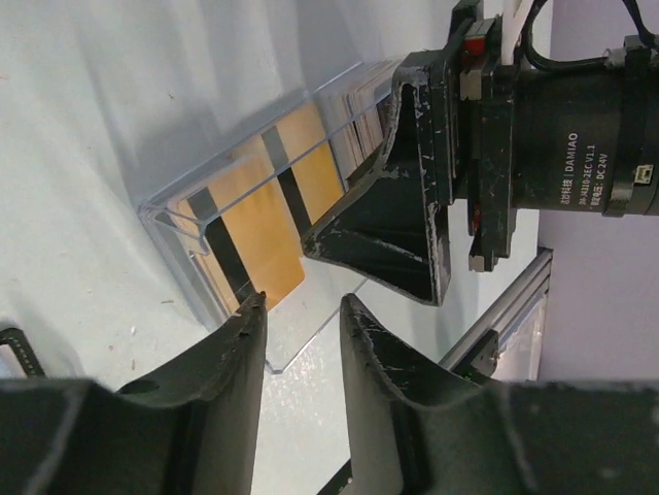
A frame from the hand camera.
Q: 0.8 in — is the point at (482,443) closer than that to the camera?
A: no
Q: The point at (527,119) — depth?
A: roughly 6.6 in
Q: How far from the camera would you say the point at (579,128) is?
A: roughly 6.3 in
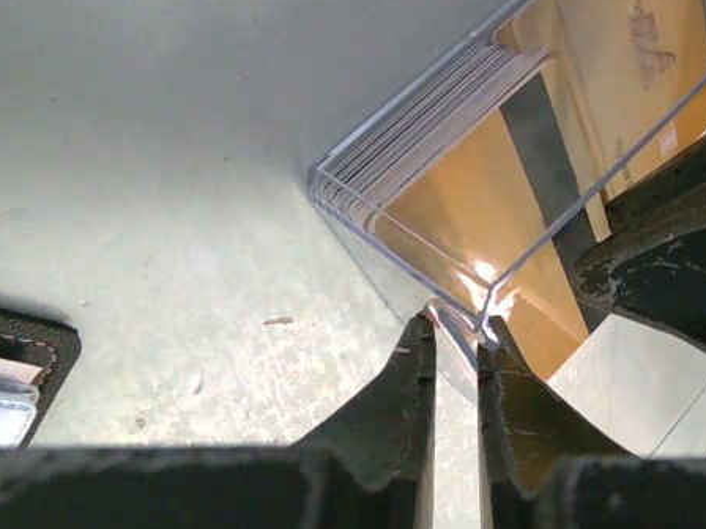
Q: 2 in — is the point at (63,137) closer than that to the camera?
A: no
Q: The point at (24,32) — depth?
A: roughly 4.6 in
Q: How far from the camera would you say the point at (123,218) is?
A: roughly 5.4 in
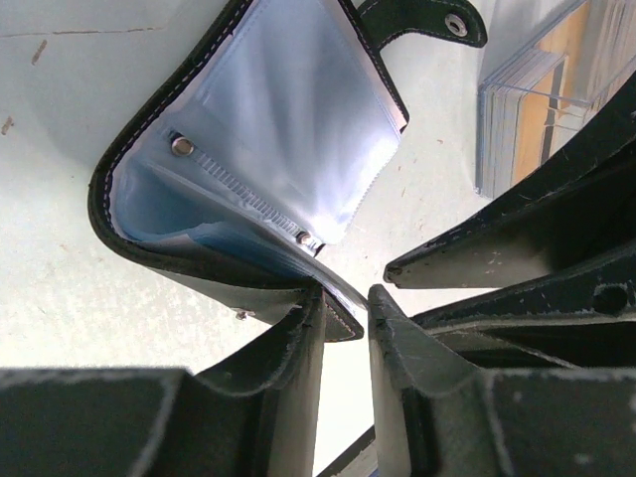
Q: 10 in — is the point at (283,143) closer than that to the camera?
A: yes
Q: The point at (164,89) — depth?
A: roughly 5.0 in
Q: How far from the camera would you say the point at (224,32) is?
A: roughly 5.0 in
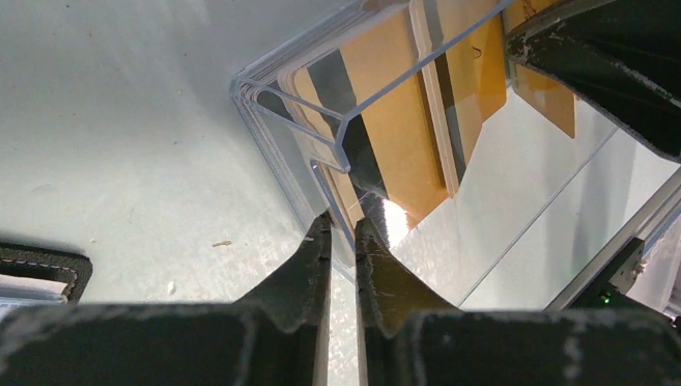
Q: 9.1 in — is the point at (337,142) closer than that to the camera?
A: yes
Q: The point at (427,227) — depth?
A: roughly 9.5 in
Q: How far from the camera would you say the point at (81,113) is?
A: roughly 4.8 in
